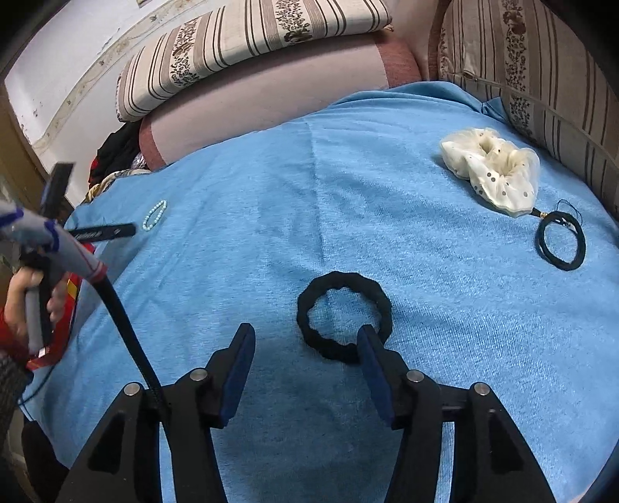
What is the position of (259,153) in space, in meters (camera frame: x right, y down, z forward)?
(-0.073, -0.182, 0.343)

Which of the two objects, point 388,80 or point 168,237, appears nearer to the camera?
point 168,237

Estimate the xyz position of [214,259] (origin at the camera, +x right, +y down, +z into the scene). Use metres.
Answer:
(-0.088, -0.008, 0.219)

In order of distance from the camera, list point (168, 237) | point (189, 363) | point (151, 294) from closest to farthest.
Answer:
1. point (189, 363)
2. point (151, 294)
3. point (168, 237)

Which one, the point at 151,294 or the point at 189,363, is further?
the point at 151,294

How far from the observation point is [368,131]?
28.9 cm

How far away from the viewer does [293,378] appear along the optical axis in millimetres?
129

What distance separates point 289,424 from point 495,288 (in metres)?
0.152

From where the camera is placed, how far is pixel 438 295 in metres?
0.133

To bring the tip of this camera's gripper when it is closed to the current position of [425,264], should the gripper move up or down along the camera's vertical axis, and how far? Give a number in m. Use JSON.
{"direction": "up", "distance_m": 0.039}

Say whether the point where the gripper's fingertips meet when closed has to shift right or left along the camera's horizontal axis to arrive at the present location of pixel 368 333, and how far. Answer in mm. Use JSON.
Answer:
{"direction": "right", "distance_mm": 28}

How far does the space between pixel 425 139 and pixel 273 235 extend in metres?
0.226

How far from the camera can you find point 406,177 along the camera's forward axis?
0.676ft

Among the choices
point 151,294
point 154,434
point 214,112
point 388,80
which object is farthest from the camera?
point 214,112

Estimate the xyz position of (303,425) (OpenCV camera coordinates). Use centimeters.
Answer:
(-0.1, 8.6, 10.9)

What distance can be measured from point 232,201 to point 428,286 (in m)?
0.232

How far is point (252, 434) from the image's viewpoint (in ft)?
0.366

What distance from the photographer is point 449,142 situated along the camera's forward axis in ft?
0.600

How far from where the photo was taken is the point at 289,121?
1.432 ft

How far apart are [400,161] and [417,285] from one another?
15.3cm

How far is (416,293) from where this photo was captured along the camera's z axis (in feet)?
0.454

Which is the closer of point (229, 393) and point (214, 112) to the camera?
point (229, 393)

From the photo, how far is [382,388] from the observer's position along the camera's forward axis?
0.077m

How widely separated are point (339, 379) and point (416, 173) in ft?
0.657

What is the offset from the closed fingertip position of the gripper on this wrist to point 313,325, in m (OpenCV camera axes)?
(0.004, 0.000, 0.016)

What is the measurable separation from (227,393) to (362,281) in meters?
0.102

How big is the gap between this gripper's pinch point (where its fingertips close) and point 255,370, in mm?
44
